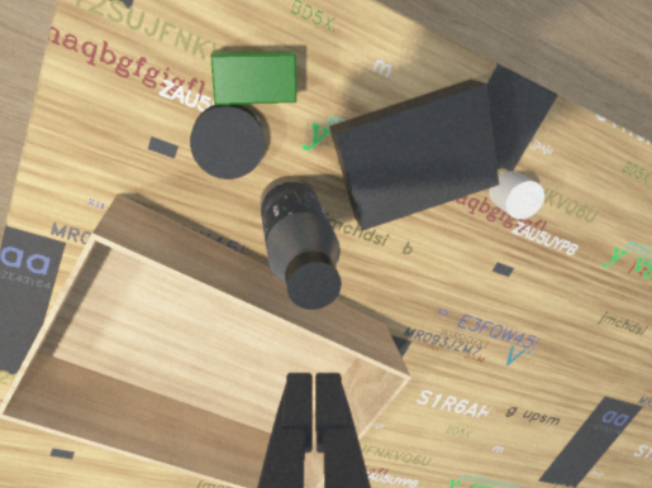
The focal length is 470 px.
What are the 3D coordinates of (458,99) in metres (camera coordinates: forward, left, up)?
(0.328, -0.093, 0.102)

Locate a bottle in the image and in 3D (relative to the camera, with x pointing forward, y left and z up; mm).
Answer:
(300, 242), at (269, 15, 1)

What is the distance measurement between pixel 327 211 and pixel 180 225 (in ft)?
0.378

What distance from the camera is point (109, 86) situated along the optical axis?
306mm

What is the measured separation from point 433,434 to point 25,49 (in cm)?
103.3

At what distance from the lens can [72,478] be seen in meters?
0.451

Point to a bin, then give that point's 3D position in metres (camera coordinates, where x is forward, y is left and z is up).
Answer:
(190, 353), at (0.409, 0.118, -0.095)

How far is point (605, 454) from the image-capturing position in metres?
0.583

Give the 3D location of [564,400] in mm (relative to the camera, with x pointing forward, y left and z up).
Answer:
(528, -257, -168)

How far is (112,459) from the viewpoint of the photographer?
449mm

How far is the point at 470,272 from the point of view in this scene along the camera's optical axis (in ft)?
1.409

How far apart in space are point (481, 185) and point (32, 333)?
376 mm

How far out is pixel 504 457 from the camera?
55.2 cm

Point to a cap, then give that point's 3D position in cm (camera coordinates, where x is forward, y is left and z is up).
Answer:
(227, 140), at (31.8, 6.8, 7.1)

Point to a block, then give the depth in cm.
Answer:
[253, 77], 28.7 cm

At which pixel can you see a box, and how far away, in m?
(417, 153), 0.341 m

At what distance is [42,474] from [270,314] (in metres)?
0.306

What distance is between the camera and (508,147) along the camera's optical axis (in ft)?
1.252

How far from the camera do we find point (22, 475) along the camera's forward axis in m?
0.438
